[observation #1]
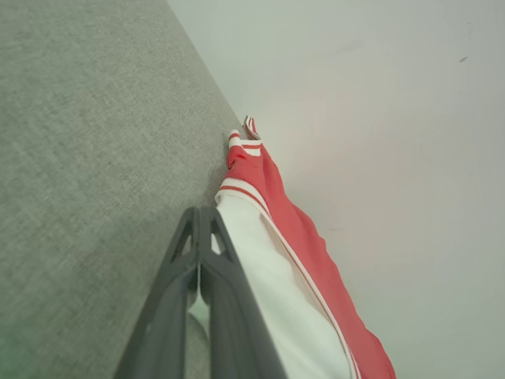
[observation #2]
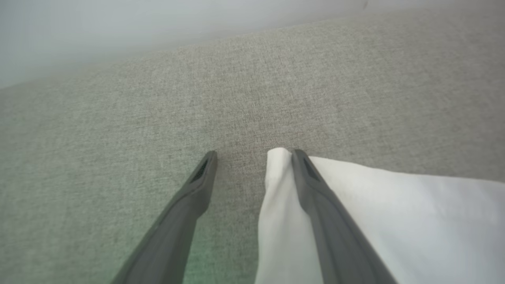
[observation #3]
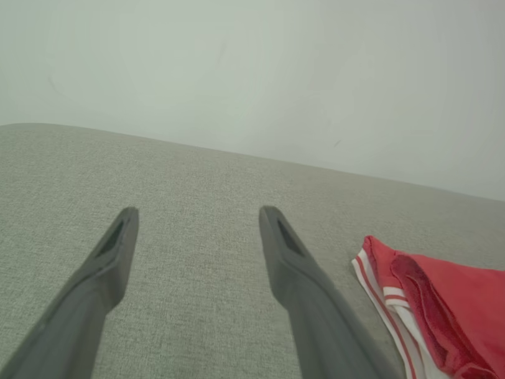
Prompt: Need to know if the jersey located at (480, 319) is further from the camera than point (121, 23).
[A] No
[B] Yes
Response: [A]

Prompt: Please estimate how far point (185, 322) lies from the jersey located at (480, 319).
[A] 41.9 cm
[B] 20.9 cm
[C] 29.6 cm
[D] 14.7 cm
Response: [B]

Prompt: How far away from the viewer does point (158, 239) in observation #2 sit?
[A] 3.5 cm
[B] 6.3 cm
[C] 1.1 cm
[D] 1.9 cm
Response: [B]

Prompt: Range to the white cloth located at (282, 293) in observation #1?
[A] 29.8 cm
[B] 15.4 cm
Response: [B]

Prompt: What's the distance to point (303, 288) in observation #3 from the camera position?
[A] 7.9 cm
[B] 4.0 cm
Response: [A]

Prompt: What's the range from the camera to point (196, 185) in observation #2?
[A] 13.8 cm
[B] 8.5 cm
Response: [B]

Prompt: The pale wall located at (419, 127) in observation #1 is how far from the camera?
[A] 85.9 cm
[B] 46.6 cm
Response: [B]

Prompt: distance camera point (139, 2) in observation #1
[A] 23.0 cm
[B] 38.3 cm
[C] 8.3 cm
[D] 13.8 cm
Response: [A]

